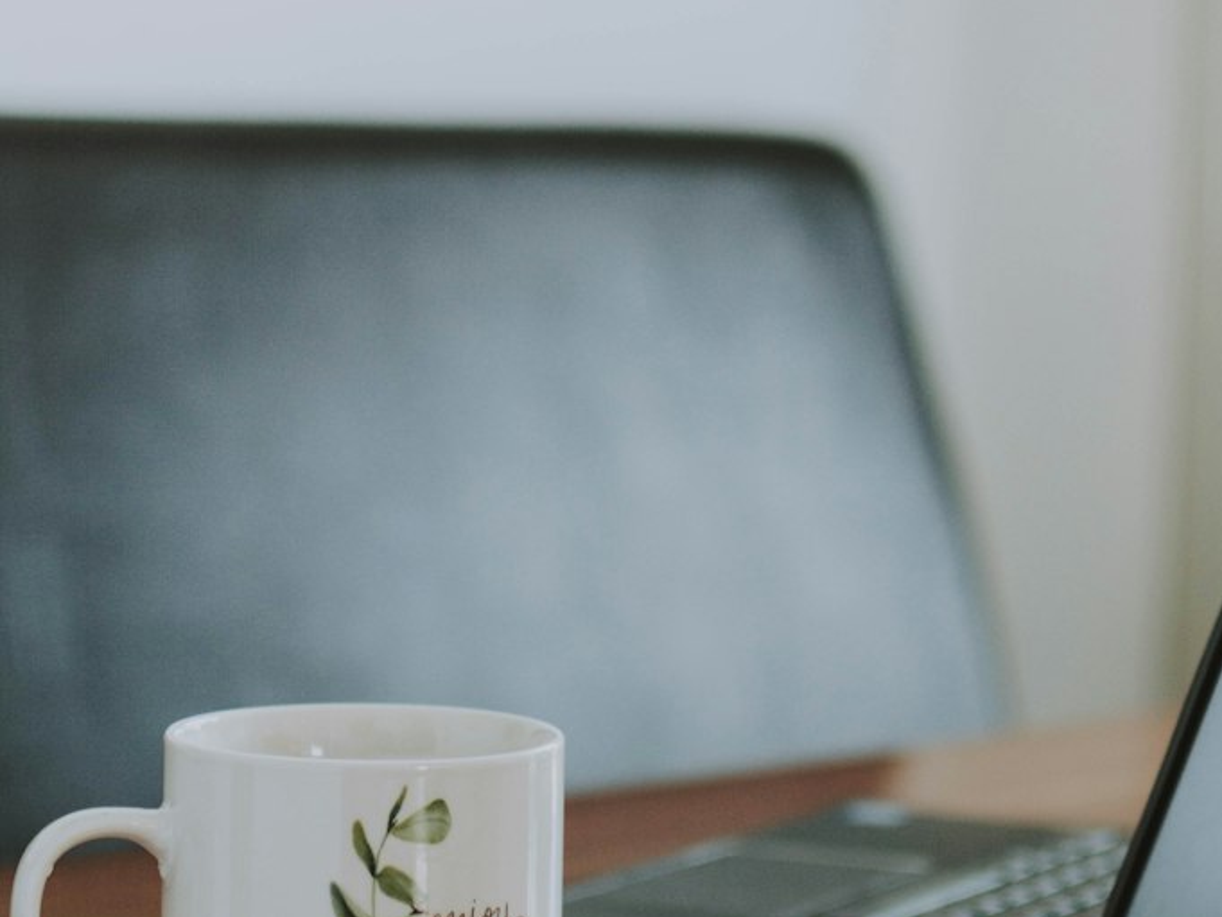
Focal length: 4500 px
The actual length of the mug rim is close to 8.5 centimeters.
